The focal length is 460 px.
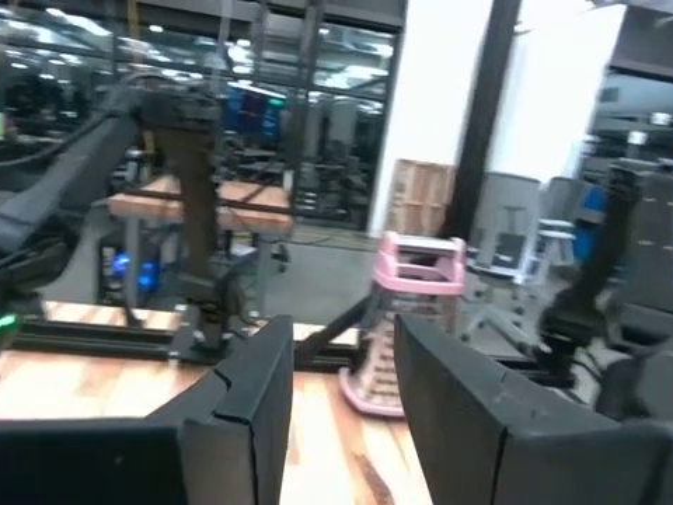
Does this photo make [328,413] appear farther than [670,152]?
No

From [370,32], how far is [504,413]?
17.530 ft

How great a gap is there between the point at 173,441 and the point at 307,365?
0.729 meters

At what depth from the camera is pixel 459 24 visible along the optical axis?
483.8cm

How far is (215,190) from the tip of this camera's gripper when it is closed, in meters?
0.519

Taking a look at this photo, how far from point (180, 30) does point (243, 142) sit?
75.66 inches

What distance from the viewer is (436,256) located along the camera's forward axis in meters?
0.648

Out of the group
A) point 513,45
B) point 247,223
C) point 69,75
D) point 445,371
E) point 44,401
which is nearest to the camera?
point 445,371

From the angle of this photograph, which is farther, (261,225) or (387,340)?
(261,225)

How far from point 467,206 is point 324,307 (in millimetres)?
2719

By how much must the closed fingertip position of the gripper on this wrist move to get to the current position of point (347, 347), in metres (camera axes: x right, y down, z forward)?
(0.014, 0.146, 0.688)

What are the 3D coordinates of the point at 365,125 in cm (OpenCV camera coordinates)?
(31.0, -140.0, 507.0)

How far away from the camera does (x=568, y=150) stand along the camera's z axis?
4294mm

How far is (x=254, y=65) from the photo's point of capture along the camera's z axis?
465.5 centimetres

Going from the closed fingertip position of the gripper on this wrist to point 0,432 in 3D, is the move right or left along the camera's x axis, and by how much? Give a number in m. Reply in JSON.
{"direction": "left", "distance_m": 0.029}

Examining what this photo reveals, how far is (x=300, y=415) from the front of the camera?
623 mm

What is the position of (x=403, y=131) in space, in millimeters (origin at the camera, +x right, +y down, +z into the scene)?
(721, -1326, 5046)

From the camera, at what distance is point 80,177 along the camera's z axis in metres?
0.420

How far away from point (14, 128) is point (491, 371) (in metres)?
5.004

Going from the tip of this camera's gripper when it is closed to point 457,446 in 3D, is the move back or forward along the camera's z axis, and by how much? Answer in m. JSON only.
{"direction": "back", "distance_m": 0.035}

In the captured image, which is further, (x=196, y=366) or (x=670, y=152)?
(x=670, y=152)

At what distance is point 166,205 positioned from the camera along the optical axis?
1.934 m

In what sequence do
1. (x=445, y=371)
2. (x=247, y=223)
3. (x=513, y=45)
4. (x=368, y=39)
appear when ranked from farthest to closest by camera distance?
(x=368, y=39), (x=247, y=223), (x=513, y=45), (x=445, y=371)

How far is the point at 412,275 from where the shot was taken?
24.84 inches

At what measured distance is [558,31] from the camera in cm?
407.3

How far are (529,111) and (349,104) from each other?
1.808m

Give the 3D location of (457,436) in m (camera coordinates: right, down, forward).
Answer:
(0.020, 0.030, 0.074)
